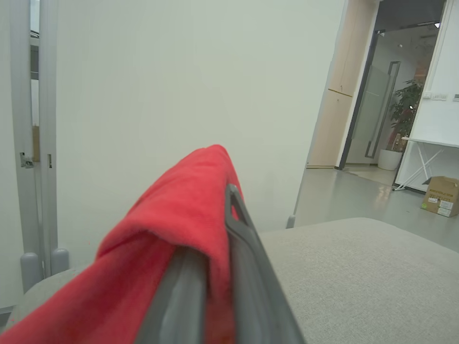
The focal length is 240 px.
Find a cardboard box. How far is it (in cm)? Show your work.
Position in the image: (449, 195)
Endpoints: (442, 215), (454, 178)
Apparent size = sqrt((454 - 442)**2 + (215 - 178)**2) = 39 px
Real size ~ 35.4 cm
Distance = focal length * real size / apparent size = 240 * 35.4 / 39 = 217.8 cm
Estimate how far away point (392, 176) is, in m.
3.42
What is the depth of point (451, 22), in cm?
240.0
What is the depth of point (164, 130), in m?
0.69
